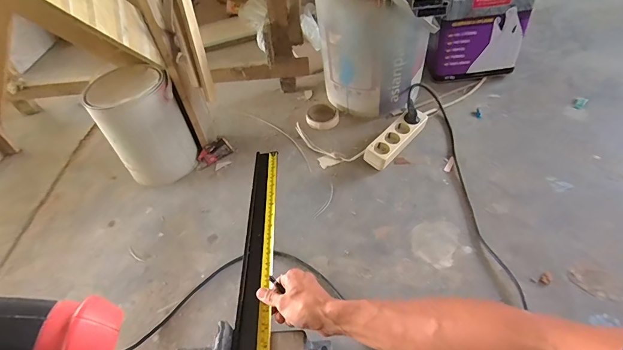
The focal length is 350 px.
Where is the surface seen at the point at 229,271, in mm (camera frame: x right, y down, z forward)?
(-158, 187, 676)

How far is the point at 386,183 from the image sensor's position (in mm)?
786

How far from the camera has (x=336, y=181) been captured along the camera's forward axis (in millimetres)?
807

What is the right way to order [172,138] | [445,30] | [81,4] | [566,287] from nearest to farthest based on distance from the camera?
1. [81,4]
2. [566,287]
3. [172,138]
4. [445,30]

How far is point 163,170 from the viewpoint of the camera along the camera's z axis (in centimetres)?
81.4

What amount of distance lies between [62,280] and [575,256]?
95.8 cm

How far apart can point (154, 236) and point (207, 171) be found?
201 mm

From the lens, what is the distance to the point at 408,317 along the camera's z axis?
0.405 metres

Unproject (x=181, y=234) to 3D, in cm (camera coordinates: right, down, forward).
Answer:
(-27.7, 12.5, 74.2)

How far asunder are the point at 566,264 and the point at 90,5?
0.888 metres

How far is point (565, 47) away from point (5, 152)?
168.8 cm

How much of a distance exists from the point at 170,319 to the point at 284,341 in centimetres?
24.1

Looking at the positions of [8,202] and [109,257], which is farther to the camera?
[8,202]

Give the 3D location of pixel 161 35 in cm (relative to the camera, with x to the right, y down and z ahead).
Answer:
(-29.3, -27.3, 68.2)

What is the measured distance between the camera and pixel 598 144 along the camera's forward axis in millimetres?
806

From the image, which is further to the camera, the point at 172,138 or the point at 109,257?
the point at 172,138

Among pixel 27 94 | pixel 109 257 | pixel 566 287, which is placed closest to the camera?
pixel 566 287

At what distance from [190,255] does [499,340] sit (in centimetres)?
56.1

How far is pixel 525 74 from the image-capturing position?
40.27 inches

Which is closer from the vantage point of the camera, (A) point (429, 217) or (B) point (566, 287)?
(B) point (566, 287)

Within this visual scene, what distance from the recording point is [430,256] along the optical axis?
662 millimetres

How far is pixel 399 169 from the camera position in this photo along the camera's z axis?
2.669ft

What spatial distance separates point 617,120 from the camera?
86.7 centimetres
